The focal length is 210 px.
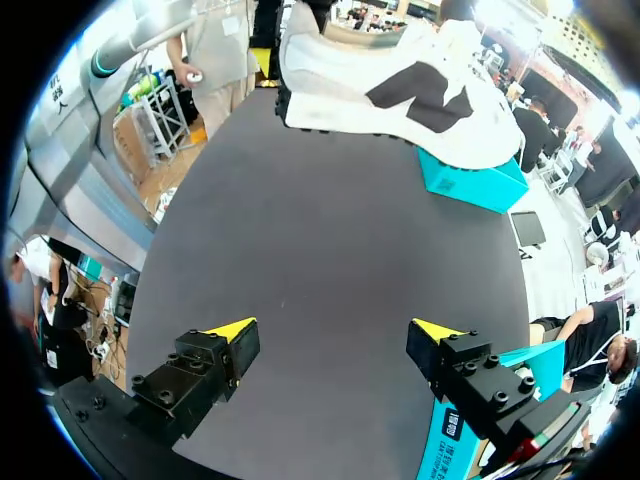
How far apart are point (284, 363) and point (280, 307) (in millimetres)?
97

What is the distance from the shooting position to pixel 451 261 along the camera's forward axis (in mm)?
412

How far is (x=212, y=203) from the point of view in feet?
1.357

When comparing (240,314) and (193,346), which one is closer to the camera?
(193,346)

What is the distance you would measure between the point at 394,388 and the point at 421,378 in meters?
0.055

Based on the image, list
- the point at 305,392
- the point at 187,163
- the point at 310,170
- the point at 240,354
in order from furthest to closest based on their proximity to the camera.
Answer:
the point at 187,163, the point at 310,170, the point at 305,392, the point at 240,354

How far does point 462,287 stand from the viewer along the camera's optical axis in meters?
0.388

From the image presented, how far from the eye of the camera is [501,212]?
1.627 ft

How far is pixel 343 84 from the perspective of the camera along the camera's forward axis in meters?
0.126

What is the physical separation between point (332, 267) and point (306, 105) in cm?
28.2

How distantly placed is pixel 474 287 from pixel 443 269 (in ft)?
0.312

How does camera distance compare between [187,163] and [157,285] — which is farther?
[187,163]

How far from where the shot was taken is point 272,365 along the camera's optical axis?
29.6 centimetres

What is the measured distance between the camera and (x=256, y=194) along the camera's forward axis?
434mm

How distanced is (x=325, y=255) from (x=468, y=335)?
0.327 m

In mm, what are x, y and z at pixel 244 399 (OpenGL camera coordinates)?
(-152, -259, -261)

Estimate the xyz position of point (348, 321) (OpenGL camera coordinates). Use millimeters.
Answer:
(24, -129, -342)

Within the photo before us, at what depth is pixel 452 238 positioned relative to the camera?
1.440ft

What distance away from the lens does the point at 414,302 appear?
14.43 inches

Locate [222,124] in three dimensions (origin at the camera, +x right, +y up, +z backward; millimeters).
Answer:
(-379, 410, -550)

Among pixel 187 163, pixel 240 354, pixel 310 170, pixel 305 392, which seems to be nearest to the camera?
pixel 240 354

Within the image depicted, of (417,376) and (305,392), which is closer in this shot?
(305,392)

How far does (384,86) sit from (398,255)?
32.8cm
